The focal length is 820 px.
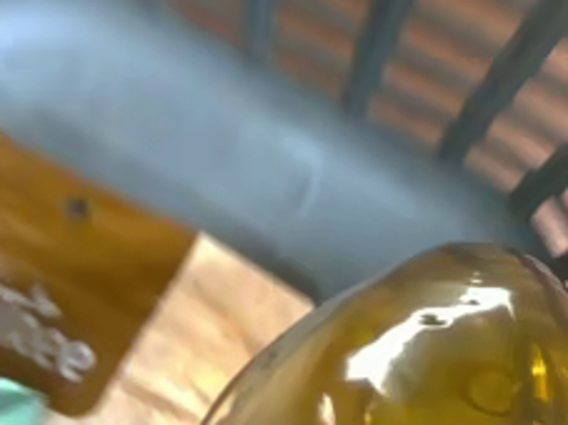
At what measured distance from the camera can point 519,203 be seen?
0.834 ft

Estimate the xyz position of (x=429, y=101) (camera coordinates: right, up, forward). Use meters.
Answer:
(0.043, 0.032, 0.237)

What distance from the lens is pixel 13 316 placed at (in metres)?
0.221

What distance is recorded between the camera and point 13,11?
28.1 centimetres

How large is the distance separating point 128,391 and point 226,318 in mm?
35

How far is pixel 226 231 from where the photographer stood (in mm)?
275

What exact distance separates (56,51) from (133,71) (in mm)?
25

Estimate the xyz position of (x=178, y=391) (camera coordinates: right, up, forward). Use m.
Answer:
(-0.028, -0.049, 0.227)

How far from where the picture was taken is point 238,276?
0.248 metres

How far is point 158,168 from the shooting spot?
27.9 cm

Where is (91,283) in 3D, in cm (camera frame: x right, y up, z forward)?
(-5.1, -2.0, 23.2)

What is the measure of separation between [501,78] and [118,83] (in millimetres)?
135

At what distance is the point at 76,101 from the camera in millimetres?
283

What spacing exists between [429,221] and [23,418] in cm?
14.4

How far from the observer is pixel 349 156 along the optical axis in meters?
0.281

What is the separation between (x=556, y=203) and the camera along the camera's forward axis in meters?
0.238
